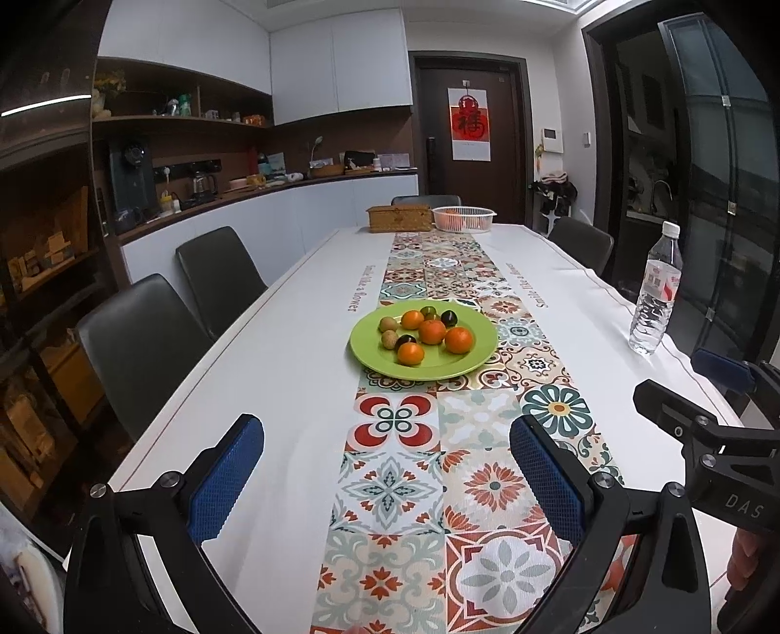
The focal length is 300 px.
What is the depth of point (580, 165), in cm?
162.8
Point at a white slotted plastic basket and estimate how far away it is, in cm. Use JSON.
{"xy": [451, 219], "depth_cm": 108.1}
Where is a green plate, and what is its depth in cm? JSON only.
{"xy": [439, 364], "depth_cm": 39.6}
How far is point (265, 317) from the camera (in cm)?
58.1
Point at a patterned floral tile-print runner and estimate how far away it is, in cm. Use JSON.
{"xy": [442, 540], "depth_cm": 19.9}
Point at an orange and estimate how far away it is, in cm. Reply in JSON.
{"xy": [458, 340], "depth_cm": 39.9}
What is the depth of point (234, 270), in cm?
110.3
